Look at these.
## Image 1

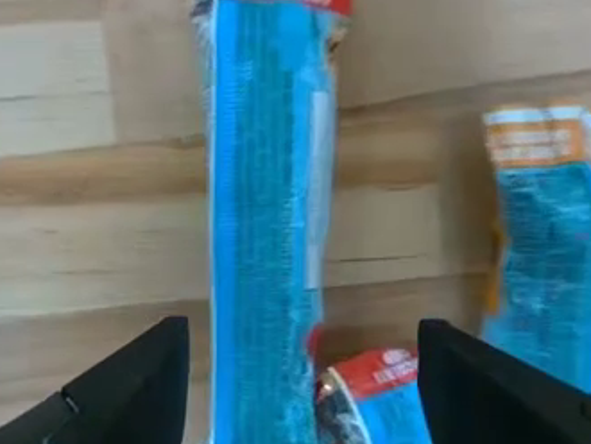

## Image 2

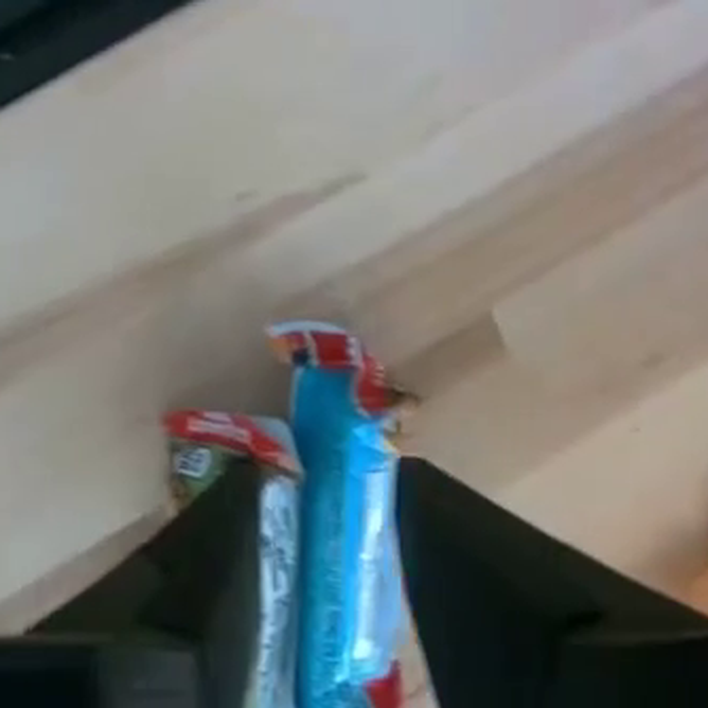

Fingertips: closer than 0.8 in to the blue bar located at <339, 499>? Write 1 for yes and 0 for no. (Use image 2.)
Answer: 0
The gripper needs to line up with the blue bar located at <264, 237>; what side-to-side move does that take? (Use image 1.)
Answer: Left 0.3 in
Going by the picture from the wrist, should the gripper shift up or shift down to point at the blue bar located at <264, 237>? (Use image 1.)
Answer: Up
